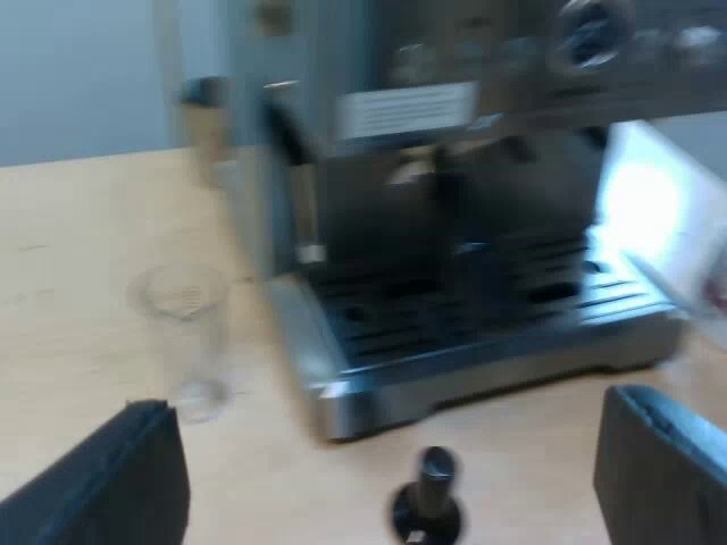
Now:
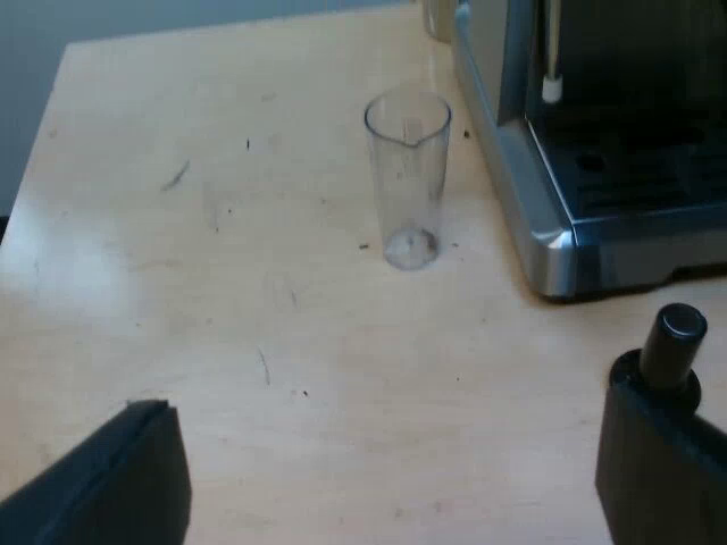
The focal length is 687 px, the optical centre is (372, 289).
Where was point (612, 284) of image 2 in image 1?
[385, 421]
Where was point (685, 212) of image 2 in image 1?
[436, 354]
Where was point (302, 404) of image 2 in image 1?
out of view
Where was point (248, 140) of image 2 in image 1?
[15, 296]
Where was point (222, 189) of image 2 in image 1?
out of view
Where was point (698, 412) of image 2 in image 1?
[464, 534]
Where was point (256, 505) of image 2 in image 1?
out of view
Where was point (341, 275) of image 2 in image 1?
hidden
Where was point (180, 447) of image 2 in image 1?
on the gripper
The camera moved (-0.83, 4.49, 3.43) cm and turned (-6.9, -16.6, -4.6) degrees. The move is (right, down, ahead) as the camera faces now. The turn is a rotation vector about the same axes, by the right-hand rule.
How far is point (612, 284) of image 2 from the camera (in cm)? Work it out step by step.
In image 1: (385, 421)
Lens distortion: small
Without the rotation = (385, 421) rotated by (6.9, 16.6, 4.6) degrees = (581, 349)
Disparity in y = 349 - 284 = 65 px
Pixels from centre = 349 - 289 = 60 px
Depth = (focal length · move down - pixels from centre · move ahead) / disparity = (687 · 4.49 - 60 · 3.43) / 65 = (3084.63 - 205.8) / 65 = 2878.83 / 65 = 44.3 cm
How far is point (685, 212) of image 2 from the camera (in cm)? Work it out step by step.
In image 1: (436, 354)
Lens distortion: small
Without the rotation = (436, 354) rotated by (6.9, 16.6, 4.6) degrees = (645, 286)
Disparity in y = 286 - 212 = 74 px
Pixels from centre = 286 - 289 = -3 px
Depth = (focal length · move down - pixels from centre · move ahead) / disparity = (687 · 4.49 - (-3) · 3.43) / 74 = (3084.63 - (-10.29)) / 74 = 3094.92 / 74 = 41.8 cm
